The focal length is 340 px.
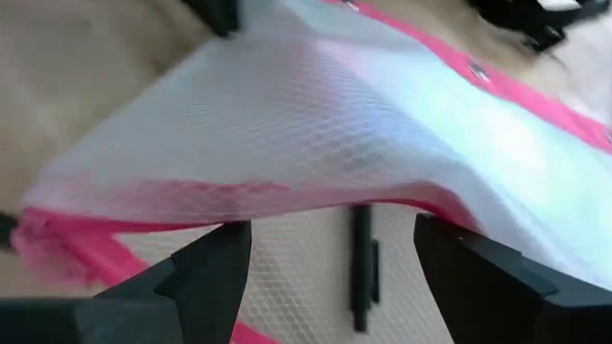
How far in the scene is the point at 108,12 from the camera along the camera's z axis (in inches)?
7.80

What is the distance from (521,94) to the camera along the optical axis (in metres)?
0.240

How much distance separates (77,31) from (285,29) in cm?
11.9

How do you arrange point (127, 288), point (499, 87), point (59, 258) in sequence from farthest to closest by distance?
point (499, 87) > point (59, 258) > point (127, 288)

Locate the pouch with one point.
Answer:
[316,141]

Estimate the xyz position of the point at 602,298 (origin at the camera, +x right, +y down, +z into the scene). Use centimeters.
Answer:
(5.1, 2.2, 5.7)

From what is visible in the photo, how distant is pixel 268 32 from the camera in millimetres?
188

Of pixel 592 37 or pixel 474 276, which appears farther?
pixel 592 37

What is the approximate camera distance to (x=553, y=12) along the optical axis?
25.1cm

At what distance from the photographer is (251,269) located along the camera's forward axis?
158mm

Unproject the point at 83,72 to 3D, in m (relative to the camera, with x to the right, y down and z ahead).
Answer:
(-0.121, -0.054, 0.179)

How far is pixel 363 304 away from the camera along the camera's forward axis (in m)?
0.163

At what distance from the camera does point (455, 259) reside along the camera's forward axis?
8.3 cm

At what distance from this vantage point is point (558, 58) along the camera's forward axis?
26.8 cm

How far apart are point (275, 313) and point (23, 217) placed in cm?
11.8

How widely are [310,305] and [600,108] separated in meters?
0.269

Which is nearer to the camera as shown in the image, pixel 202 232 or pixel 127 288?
pixel 127 288

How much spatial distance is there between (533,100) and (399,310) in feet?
0.607
